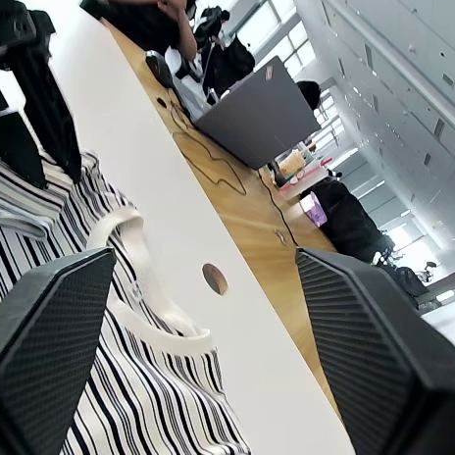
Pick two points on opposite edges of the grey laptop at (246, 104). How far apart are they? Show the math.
Real size: about 23.5 cm
Endpoints: (204, 131), (290, 78)
Apparent size = sqrt((290 - 204)^2 + (131 - 78)^2) = 101 px
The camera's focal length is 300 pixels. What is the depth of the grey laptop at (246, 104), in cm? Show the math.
Distance from the camera = focal length * real size / apparent size = 300 * 23.5 / 101 = 69.8 cm
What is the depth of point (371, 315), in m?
0.06
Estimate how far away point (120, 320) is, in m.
0.23
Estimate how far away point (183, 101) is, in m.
0.77
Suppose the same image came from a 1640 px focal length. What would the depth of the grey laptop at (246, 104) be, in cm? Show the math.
Distance from the camera = focal length * real size / apparent size = 1640 * 23.5 / 101 = 381.6 cm
